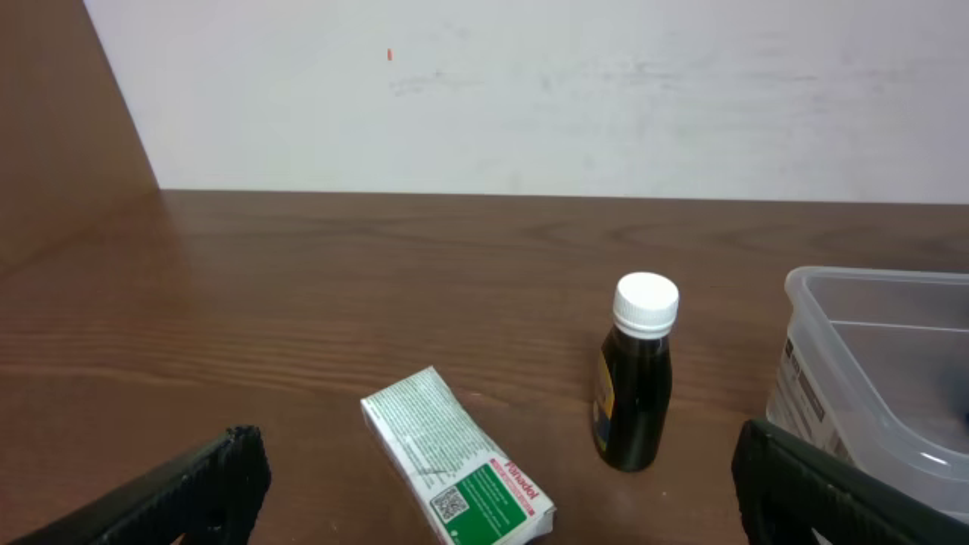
For a robot that picked up the green-and-white carton at column 486, row 507, which way would it carry it to reach the small dark bottle, left or right in the frame? right
Will moving the gripper forward by 5.4 cm undershoot the small dark bottle at the fingertips? Return a boolean. true
Which direction on screen, down or up, brings the green-and-white carton at column 486, row 507 to the small dark bottle? up
